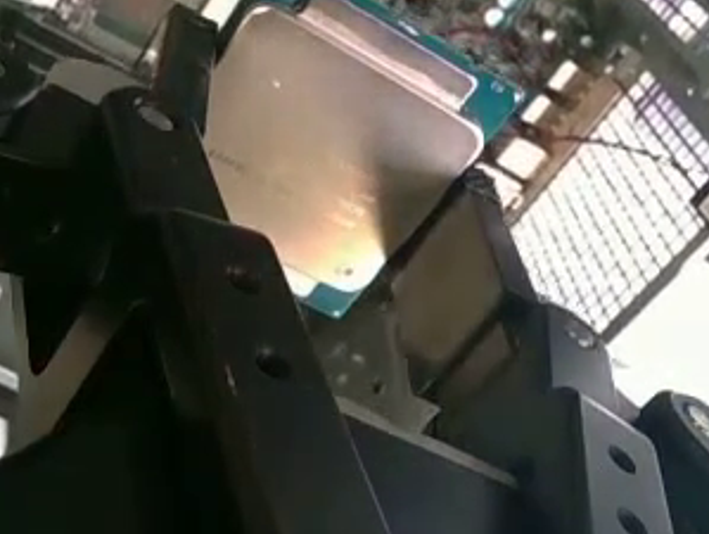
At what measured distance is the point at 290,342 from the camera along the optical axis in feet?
0.273

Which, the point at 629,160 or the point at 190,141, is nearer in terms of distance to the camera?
the point at 190,141

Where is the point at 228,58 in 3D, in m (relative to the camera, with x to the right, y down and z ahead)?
(-0.018, -0.030, 0.132)

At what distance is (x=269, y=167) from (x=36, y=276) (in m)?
0.049

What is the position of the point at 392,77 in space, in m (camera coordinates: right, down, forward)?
(0.005, -0.027, 0.134)

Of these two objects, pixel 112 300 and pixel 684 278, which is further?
pixel 684 278

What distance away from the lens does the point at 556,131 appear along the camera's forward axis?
1.279 ft

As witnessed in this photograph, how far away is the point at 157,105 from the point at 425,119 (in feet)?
0.139

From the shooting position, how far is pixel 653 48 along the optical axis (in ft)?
1.152

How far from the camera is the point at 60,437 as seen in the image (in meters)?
0.075

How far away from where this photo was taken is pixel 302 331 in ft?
0.280

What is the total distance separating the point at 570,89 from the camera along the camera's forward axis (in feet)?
1.260

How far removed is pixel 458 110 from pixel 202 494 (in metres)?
0.083

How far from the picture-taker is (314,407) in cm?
7.7

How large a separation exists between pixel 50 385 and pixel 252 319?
0.094 feet

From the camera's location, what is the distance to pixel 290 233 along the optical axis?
15.2cm

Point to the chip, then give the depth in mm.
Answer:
(342,157), 142 mm

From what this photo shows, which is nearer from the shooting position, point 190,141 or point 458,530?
point 458,530
